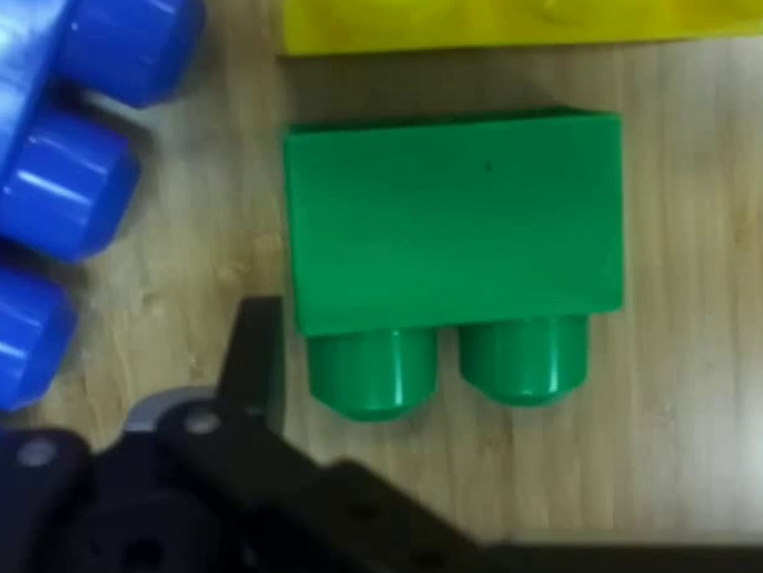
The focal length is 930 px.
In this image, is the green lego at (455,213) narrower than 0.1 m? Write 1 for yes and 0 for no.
1

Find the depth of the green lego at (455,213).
16.4 cm

